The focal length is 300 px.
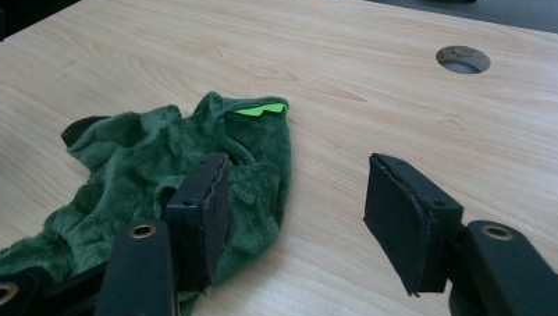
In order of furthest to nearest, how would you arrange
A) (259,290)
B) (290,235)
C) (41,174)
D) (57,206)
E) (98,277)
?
(41,174) → (57,206) → (290,235) → (259,290) → (98,277)

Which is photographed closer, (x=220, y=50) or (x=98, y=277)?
(x=98, y=277)

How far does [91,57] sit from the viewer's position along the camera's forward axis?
1.201ft

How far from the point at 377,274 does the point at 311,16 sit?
12.78 inches

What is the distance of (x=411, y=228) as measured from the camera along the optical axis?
7.7 centimetres

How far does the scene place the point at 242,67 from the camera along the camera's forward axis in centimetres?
32.7

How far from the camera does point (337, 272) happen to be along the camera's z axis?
7.30 inches

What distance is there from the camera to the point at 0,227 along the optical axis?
0.22 metres

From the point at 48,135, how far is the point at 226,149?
18.8cm

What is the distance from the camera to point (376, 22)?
0.36 metres

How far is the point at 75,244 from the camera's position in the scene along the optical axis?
18.3 centimetres

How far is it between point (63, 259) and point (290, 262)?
0.14 meters

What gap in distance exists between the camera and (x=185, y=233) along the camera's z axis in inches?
2.77

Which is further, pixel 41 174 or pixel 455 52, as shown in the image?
pixel 455 52

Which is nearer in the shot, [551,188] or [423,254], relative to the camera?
[423,254]

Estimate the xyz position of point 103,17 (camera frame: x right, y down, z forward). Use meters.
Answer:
(-0.257, -0.207, 0.434)

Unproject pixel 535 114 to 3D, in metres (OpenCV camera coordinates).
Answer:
(0.212, -0.036, 0.254)

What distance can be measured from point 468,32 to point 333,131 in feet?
0.70

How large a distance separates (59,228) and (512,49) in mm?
428

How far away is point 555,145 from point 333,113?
0.17 metres

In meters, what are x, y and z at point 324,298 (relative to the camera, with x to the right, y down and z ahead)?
(0.027, 0.082, 0.177)

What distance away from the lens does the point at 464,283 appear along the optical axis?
0.07 metres

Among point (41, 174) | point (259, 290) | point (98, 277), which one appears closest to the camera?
point (98, 277)
